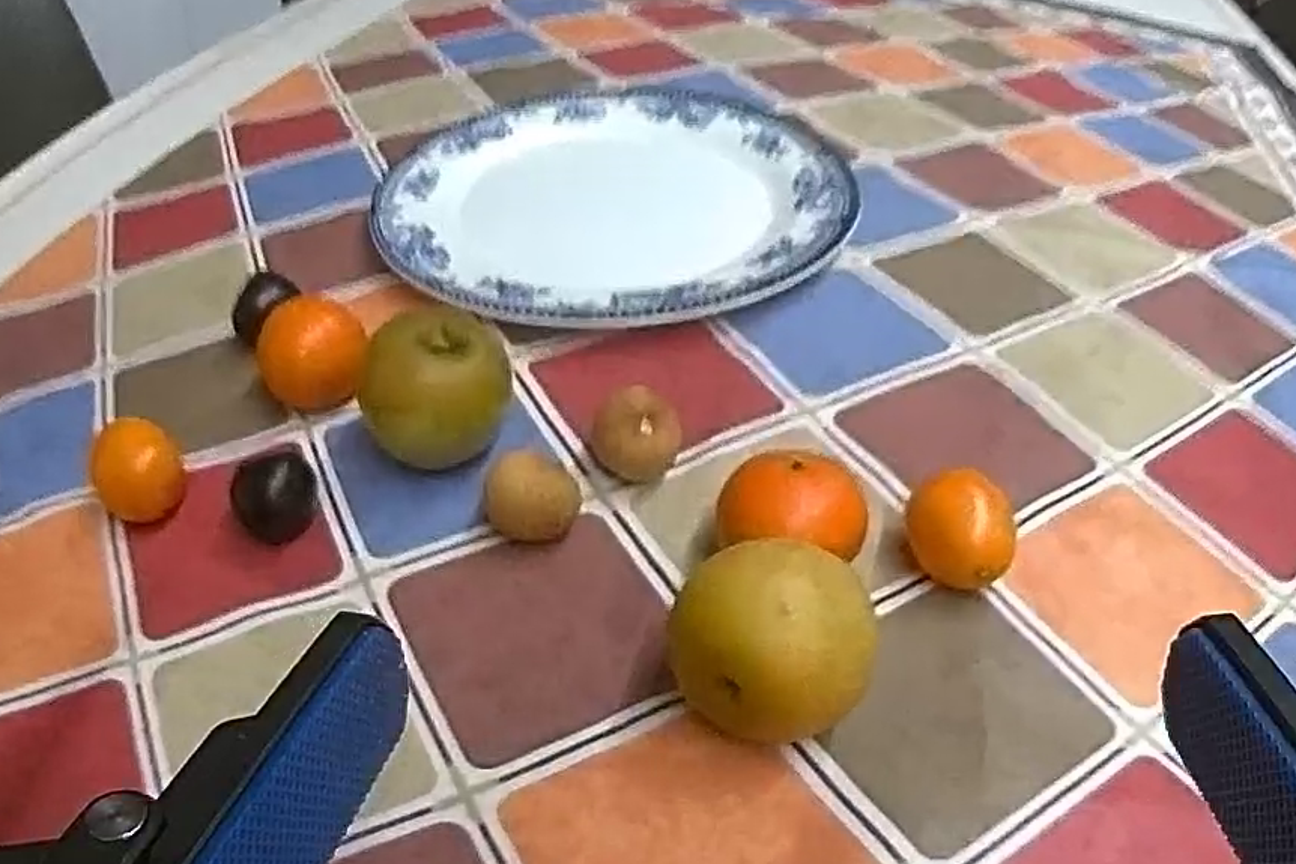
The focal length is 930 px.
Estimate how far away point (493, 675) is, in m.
0.219
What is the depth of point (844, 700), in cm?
19.5
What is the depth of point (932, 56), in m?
0.627
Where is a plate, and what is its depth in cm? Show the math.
Pixel: (591, 209)
Edge pixels: (372, 208), (859, 208)
Span in the image = 859 - 372 = 487 px
Actual span ≈ 21.5 cm
Depth = focal length * actual span / span in the image = 930 * 21.5 / 487 = 41.1 cm
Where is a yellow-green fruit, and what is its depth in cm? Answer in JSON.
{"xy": [775, 636], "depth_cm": 19.2}
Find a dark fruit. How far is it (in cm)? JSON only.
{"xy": [274, 493], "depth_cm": 23.6}
